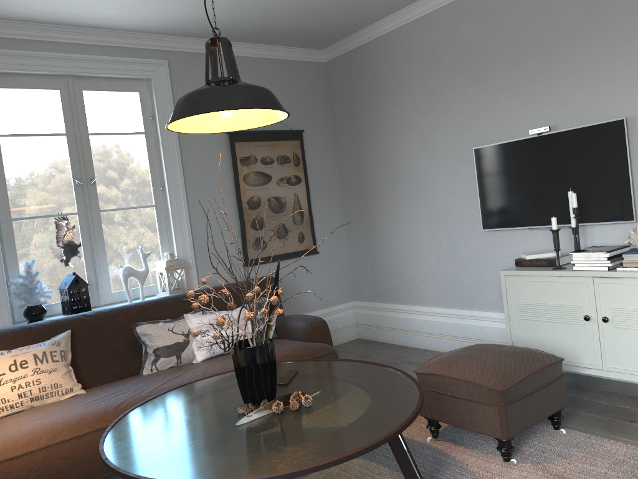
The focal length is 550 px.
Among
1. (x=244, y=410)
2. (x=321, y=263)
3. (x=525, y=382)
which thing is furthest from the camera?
(x=321, y=263)

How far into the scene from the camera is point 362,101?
16.1 ft

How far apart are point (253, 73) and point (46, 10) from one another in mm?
1718

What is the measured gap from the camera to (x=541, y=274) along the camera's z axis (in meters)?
3.18

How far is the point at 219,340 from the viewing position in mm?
3429

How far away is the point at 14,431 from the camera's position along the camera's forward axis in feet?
8.34

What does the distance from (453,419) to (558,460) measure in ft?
1.58

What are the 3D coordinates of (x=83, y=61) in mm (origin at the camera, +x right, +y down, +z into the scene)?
(-1665, -1234, 3911)

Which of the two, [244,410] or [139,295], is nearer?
[244,410]

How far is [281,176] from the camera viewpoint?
486cm

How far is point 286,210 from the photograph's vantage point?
4.88 meters

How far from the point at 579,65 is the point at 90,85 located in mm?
3300

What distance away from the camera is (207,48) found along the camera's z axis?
2197 millimetres

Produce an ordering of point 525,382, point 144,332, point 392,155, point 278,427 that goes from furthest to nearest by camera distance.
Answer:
point 392,155 → point 144,332 → point 525,382 → point 278,427

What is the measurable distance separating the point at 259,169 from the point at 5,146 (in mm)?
1890

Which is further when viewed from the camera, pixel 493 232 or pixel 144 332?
pixel 493 232

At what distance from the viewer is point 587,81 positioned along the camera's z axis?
3344 mm

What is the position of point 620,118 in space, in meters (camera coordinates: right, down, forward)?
(1.74, -0.68, 3.19)

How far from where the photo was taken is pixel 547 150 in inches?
140

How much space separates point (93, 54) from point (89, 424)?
8.63 ft

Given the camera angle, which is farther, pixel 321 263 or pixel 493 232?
pixel 321 263

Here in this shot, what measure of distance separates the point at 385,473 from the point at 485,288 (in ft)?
6.39

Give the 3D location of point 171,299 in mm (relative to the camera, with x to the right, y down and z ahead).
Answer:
(-977, 417, 3649)
